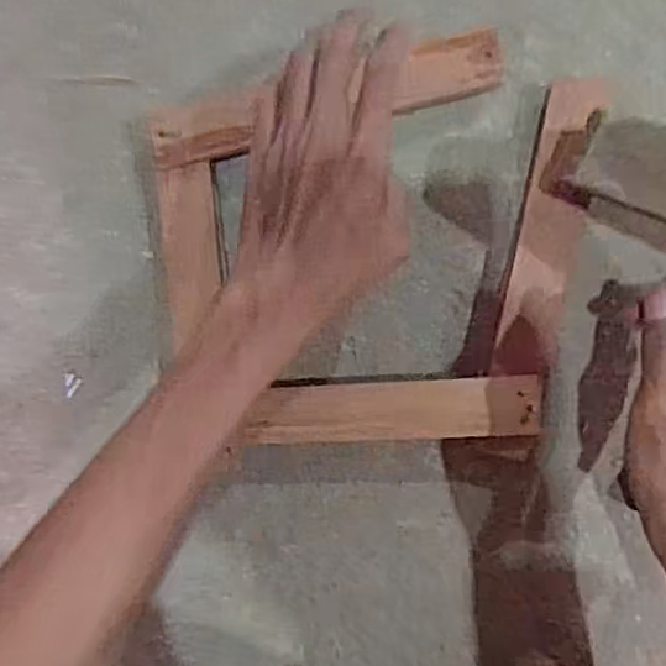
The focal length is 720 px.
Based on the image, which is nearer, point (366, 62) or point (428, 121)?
point (366, 62)

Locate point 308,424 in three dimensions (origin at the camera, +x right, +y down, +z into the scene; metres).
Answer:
(-0.017, 0.058, 0.449)

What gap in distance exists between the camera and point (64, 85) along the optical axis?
47.1 cm

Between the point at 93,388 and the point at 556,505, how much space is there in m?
0.316

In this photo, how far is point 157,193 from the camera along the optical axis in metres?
0.462

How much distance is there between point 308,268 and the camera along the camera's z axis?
0.368 metres

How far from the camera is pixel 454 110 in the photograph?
1.536 feet

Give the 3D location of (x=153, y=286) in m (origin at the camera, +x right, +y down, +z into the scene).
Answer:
(-0.121, -0.031, 0.477)

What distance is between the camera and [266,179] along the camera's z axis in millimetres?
382

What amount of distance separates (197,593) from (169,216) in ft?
0.826

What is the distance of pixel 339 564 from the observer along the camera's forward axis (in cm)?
46.6

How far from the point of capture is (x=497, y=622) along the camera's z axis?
46.1cm

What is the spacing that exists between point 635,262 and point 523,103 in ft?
0.388

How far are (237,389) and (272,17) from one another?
0.261m

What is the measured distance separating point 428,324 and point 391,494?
0.112 meters

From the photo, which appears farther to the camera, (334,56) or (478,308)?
(478,308)

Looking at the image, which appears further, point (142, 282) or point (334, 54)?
point (142, 282)

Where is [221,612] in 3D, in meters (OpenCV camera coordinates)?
(-0.076, 0.190, 0.469)

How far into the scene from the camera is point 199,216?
46.3cm

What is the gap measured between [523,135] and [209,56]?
201mm

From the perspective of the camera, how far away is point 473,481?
1.536 ft
